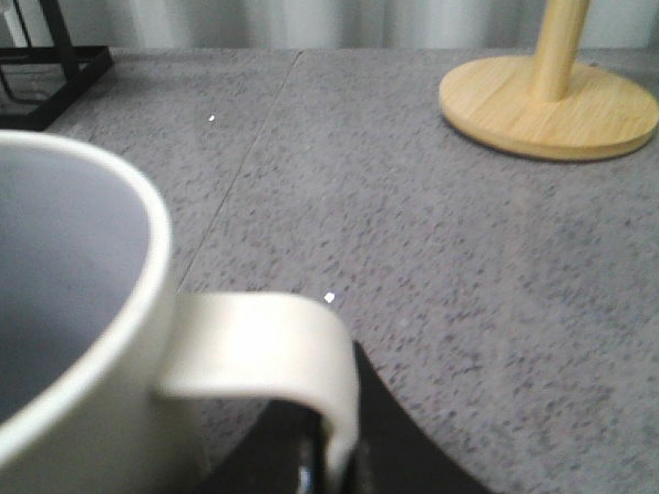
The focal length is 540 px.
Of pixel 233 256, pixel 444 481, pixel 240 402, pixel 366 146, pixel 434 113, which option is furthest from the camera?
pixel 434 113

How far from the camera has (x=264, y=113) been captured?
346 mm

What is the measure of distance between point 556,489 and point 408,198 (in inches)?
5.76

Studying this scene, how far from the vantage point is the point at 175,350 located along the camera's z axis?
77 millimetres

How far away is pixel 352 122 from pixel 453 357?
19.1 cm

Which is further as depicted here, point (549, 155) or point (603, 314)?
point (549, 155)

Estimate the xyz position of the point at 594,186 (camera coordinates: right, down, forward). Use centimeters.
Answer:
(12.7, -2.9, 26.2)

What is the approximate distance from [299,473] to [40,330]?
0.074 metres

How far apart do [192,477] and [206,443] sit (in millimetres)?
57

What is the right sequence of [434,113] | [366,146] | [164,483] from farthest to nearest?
1. [434,113]
2. [366,146]
3. [164,483]

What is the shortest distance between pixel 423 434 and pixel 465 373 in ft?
0.330

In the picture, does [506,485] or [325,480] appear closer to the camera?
[325,480]

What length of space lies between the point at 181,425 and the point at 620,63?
42.4 centimetres

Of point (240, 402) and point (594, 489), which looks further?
point (240, 402)

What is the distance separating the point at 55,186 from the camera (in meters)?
0.097

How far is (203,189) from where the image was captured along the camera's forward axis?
272 mm

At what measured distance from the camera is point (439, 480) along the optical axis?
0.067 meters

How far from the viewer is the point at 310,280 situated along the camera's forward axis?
213 mm

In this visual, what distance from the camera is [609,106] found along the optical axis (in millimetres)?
306

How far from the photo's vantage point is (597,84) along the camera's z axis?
33.2 centimetres

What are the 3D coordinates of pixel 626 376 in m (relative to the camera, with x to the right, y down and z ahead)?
(0.093, 0.040, 0.171)

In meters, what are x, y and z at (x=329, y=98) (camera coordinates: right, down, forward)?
(0.000, -0.100, 0.363)

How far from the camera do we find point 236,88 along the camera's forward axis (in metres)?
0.383
